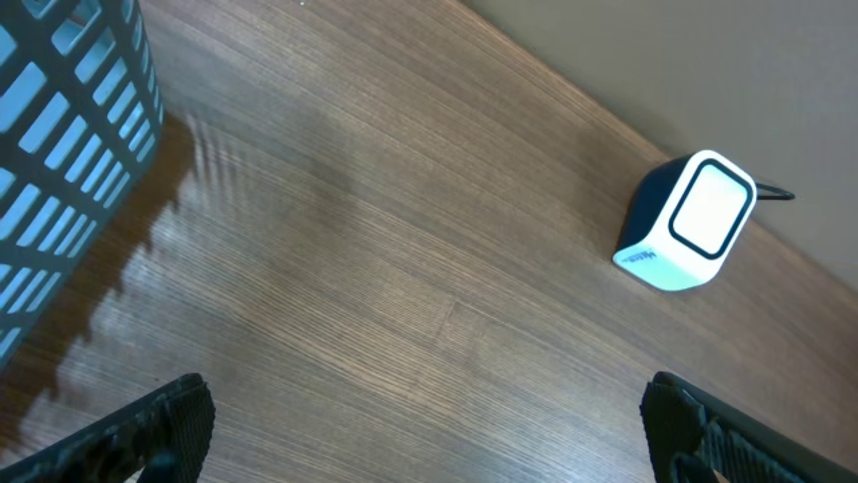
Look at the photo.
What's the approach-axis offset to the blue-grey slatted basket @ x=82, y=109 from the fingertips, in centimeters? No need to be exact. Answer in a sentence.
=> The approach-axis offset between the TCP and the blue-grey slatted basket @ x=82, y=109 is 14 cm.
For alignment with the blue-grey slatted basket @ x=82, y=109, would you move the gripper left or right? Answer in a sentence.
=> Relative to the gripper, the blue-grey slatted basket @ x=82, y=109 is on the left.
